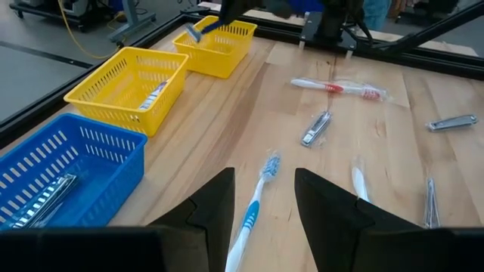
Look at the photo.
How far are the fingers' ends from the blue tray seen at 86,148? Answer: 27.2 cm
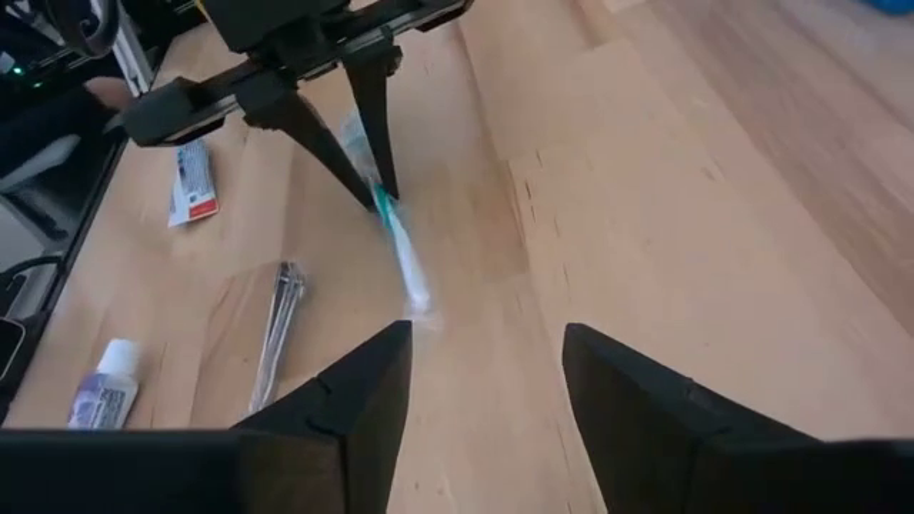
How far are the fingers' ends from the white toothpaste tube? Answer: 23.5 cm
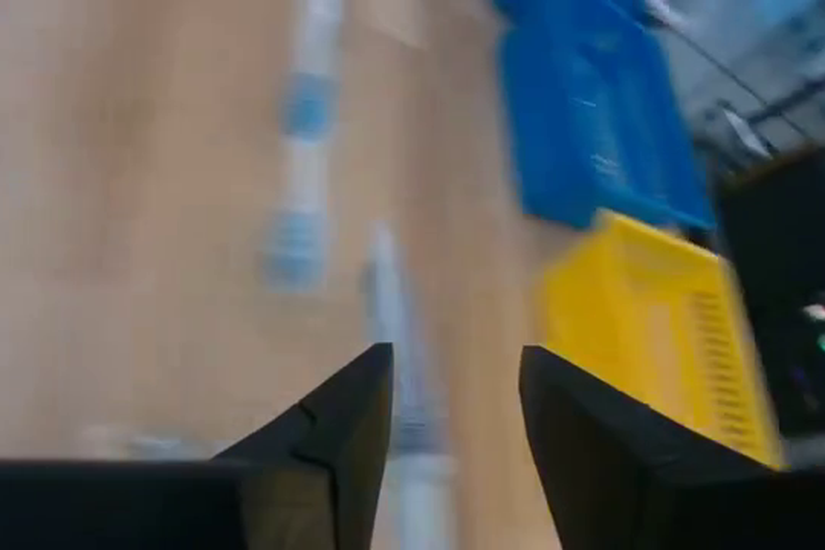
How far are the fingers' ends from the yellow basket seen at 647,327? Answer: 23.1 cm
